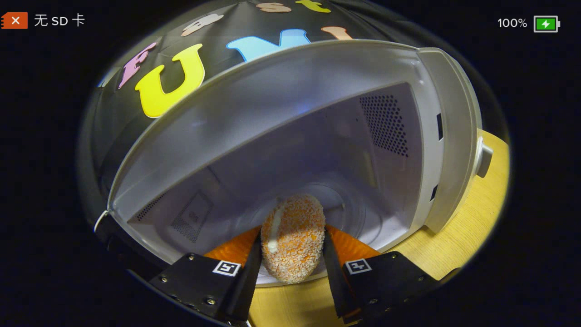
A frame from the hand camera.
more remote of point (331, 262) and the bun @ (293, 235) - the bun @ (293, 235)
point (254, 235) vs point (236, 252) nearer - point (236, 252)
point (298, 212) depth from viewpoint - 12.7 cm
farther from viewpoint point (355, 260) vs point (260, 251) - point (260, 251)
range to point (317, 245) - 10.5 cm
